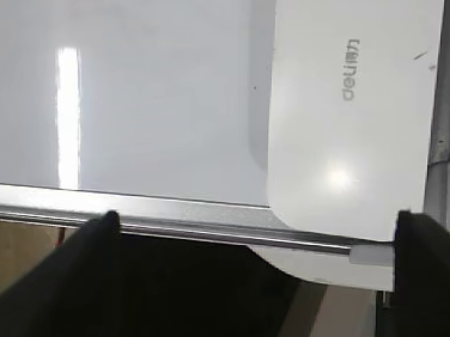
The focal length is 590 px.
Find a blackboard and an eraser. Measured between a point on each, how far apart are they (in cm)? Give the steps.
Blackboard: at (54, 22), depth ≈ 29.1 cm
Eraser: at (357, 63), depth ≈ 22.0 cm
Difference across the image ≈ 14.1 cm
Depth difference = 29.1 − 22.0 = 7.1 cm
Straight-line distance = √(difference across the image² + depth difference²) = √(14.1² + 7.1²) = 15.8 cm
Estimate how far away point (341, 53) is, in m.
0.221
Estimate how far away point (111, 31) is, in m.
0.284
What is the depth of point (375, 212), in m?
0.230
